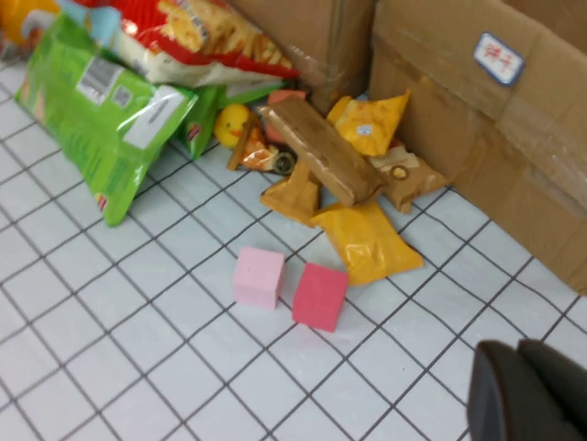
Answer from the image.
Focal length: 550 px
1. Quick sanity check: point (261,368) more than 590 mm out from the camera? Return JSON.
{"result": false}
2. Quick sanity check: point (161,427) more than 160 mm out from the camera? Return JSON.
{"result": true}
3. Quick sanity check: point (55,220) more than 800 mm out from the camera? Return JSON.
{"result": false}
